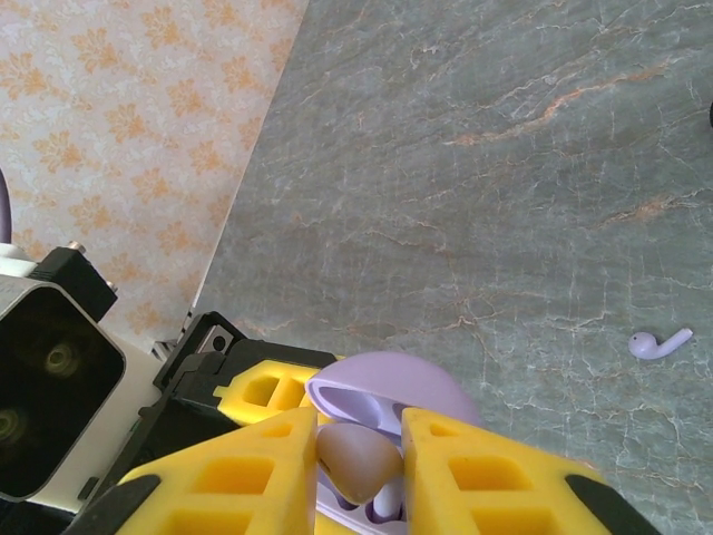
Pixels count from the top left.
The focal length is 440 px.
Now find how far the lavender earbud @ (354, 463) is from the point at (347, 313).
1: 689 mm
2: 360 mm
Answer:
2
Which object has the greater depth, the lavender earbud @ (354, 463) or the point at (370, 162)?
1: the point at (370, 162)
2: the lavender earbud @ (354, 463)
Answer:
1
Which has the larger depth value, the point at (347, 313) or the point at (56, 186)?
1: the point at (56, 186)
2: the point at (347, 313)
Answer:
1
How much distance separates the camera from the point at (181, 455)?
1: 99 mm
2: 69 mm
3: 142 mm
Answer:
2
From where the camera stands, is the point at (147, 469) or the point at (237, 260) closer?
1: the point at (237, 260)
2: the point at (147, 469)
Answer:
2
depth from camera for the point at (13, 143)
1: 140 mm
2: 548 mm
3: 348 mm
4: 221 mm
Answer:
2
